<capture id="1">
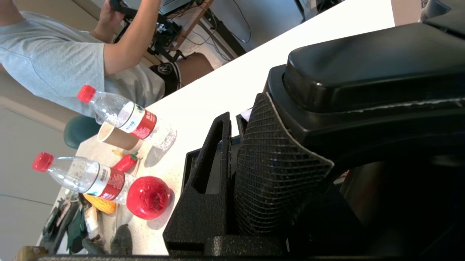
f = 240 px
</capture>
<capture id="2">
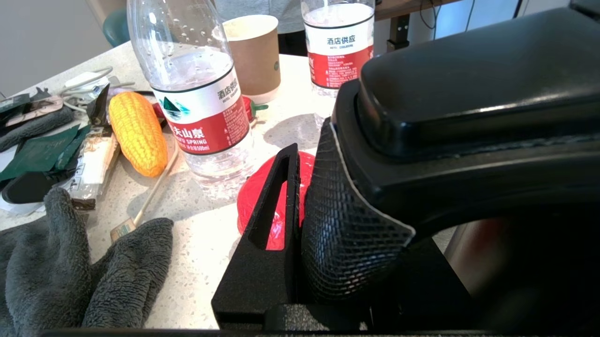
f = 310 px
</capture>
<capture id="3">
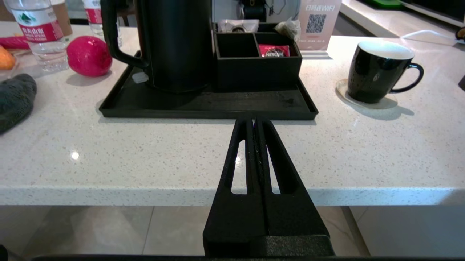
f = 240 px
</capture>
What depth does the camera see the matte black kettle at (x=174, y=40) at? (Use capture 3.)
38.7 centimeters.
